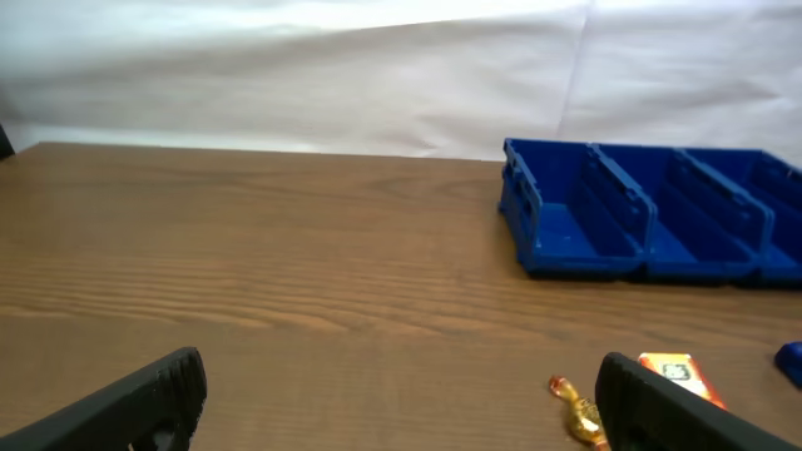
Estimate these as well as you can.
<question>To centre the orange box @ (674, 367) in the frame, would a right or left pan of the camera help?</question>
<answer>Right.</answer>
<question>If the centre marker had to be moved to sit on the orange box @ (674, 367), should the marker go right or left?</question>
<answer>Right.</answer>
